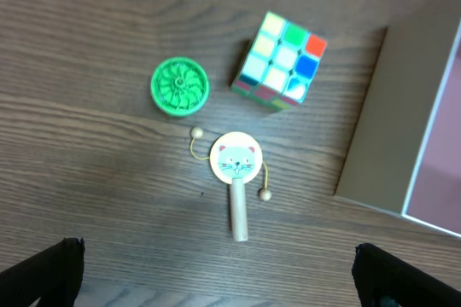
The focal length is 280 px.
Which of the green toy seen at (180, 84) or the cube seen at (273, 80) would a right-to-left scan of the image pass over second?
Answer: the green toy
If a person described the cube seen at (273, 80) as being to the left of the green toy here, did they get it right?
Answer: no
